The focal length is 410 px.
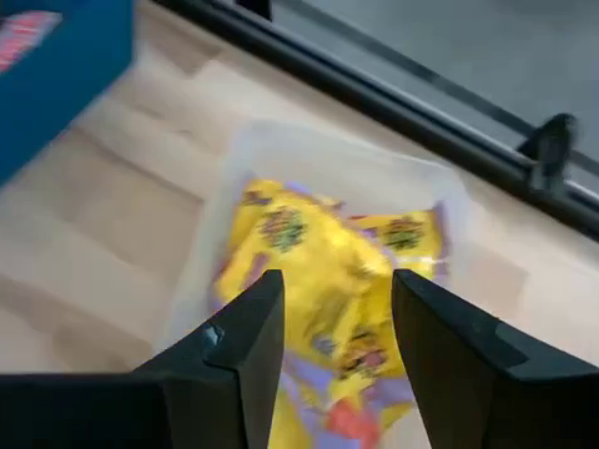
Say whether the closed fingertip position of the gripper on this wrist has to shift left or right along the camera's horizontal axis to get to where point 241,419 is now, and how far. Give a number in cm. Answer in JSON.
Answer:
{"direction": "left", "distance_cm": 2.2}

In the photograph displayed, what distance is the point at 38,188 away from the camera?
25.2 cm

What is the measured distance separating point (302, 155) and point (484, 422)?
9.46 inches

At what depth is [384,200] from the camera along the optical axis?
9.42 inches

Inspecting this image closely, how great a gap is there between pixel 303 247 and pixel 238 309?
14.0cm

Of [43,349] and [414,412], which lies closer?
[414,412]

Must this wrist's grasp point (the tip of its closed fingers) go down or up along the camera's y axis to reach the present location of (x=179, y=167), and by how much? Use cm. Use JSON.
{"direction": "up", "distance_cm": 5.5}

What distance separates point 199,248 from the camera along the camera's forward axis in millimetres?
250

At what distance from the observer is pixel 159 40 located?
0.316 m

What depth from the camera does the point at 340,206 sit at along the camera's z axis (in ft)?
0.766

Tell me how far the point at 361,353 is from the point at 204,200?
0.448 ft

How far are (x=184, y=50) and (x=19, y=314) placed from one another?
0.215 metres

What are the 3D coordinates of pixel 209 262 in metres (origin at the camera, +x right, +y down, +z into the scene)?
(-0.054, 0.023, 0.247)

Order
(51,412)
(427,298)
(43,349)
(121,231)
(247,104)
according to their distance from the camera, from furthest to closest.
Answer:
(247,104) → (121,231) → (43,349) → (427,298) → (51,412)

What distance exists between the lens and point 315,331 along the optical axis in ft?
0.666

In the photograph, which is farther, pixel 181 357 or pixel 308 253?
pixel 308 253

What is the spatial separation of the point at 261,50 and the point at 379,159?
126 mm

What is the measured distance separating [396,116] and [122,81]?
0.200 metres

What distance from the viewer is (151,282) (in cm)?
23.8

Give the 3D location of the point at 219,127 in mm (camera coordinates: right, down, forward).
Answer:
(-57, -68, 289)

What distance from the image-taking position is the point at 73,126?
27.4 cm

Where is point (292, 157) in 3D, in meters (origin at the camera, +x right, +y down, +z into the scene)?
(-0.005, -0.047, 0.288)

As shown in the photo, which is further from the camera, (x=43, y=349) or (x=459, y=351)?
(x=43, y=349)

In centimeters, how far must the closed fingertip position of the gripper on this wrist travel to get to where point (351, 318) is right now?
9.7

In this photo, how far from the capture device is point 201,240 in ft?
0.828

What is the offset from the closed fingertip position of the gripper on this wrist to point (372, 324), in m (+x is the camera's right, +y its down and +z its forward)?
(0.024, 0.033, 0.098)

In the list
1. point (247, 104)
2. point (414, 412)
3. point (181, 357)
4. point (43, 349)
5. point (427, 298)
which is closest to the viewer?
point (181, 357)
